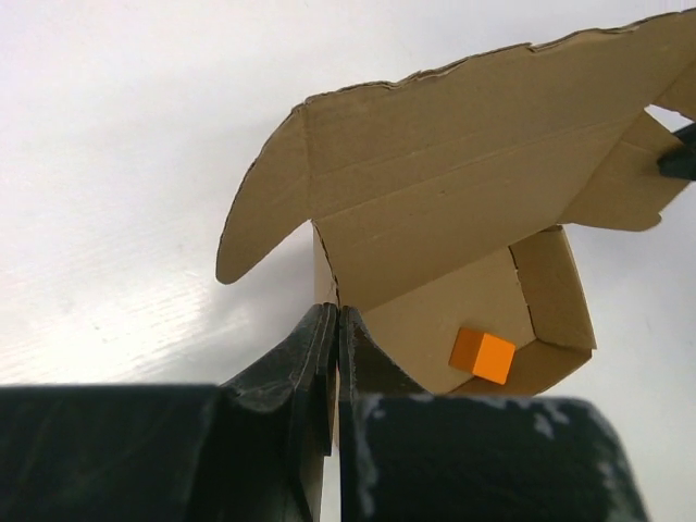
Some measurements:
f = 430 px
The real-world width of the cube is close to 3.8 centimetres.
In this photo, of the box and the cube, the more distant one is the cube.
